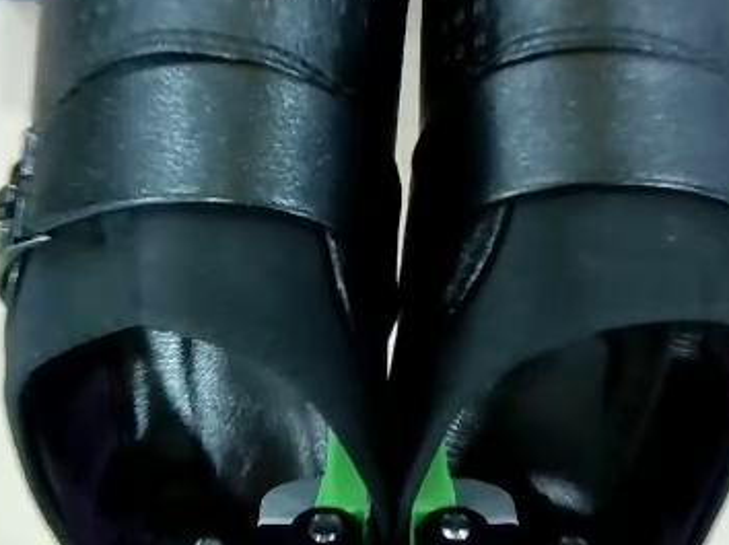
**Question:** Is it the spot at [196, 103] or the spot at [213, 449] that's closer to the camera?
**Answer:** The spot at [196, 103] sits closer.

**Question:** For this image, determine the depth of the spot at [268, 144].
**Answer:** The spot at [268, 144] sits about 0.102 m away.

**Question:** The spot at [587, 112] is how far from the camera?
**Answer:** The depth is 0.100 m.

